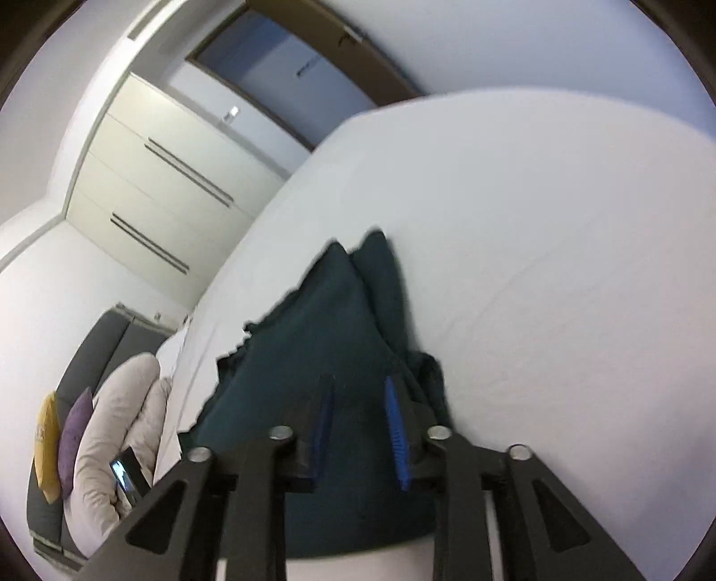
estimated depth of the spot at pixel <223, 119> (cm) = 200.2
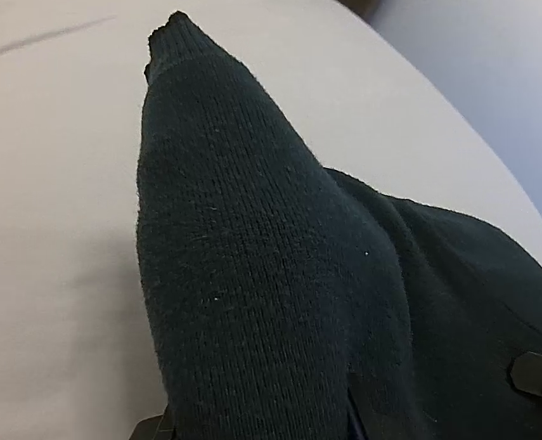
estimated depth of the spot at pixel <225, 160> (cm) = 10.7
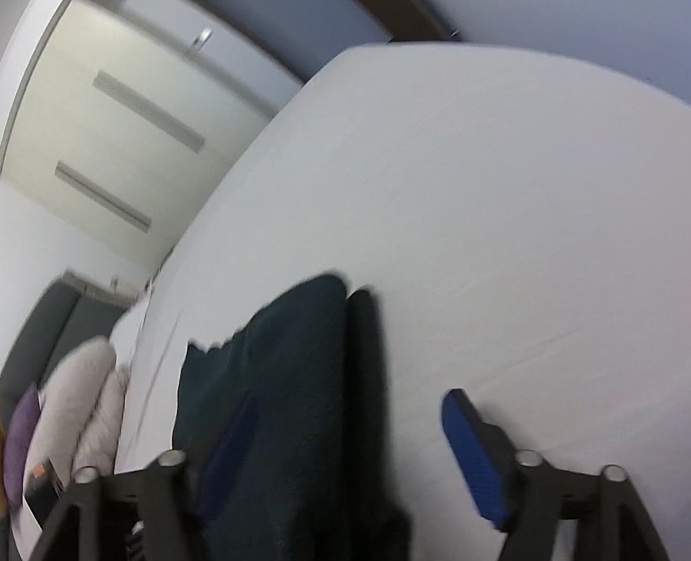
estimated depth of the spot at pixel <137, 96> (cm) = 171.3
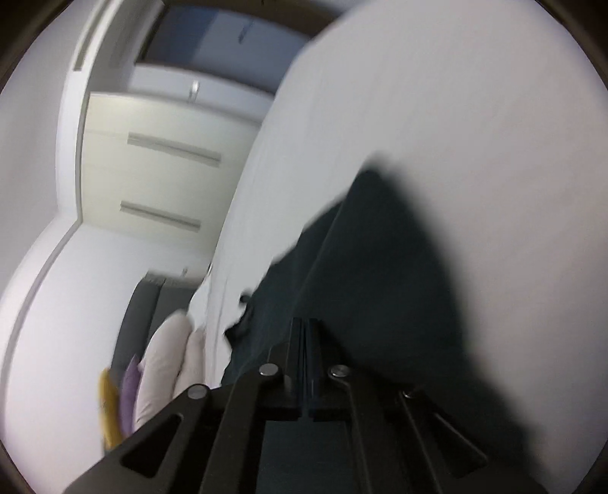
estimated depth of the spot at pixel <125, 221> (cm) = 214.4
